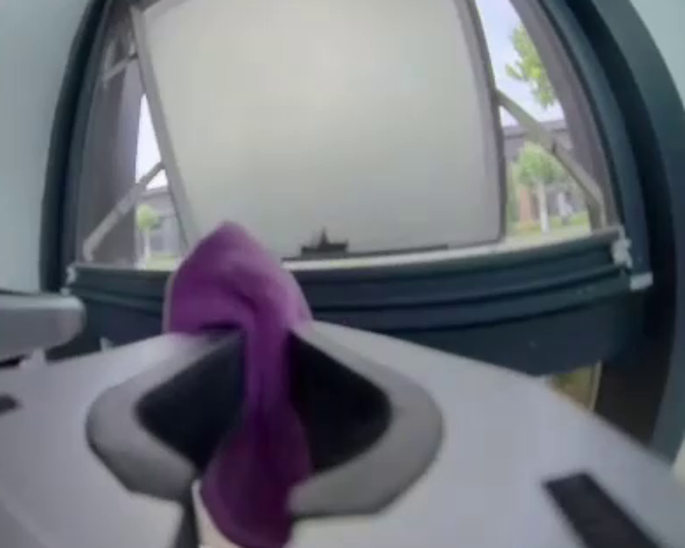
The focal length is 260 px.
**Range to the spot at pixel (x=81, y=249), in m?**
0.337

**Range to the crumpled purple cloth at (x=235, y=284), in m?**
0.104

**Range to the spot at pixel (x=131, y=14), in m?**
0.318

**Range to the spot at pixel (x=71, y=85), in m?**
0.269

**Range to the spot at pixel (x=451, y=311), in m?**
0.244

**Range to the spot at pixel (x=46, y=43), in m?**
0.183

